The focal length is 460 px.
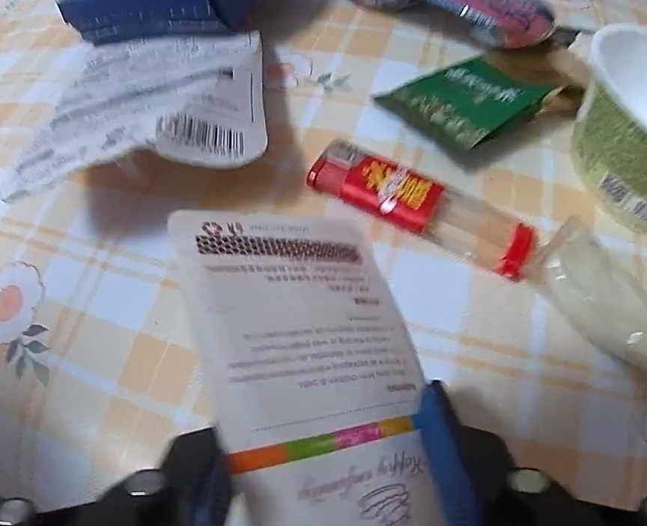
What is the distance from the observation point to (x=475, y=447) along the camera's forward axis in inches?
3.48

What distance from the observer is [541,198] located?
17.1cm

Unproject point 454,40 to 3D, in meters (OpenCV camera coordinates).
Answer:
(0.070, -0.121, 0.223)

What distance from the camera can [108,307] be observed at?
0.528 ft

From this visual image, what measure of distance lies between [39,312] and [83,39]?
0.670 feet

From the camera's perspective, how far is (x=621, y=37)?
0.485 ft

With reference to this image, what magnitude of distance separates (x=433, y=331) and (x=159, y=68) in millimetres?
178

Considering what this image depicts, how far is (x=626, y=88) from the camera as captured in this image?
0.16 metres

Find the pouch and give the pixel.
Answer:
[306,342]

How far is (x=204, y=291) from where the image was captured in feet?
0.37

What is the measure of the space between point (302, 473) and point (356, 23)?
8.97 inches

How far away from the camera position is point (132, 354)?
151mm

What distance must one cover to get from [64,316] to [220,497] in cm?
11.8

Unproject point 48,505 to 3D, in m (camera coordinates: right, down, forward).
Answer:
(-0.100, 0.085, 0.127)

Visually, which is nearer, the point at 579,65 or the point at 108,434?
the point at 108,434

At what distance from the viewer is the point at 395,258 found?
0.16m

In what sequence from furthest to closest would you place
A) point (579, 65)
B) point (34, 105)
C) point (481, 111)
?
point (34, 105)
point (579, 65)
point (481, 111)

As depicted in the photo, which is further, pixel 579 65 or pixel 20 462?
pixel 579 65
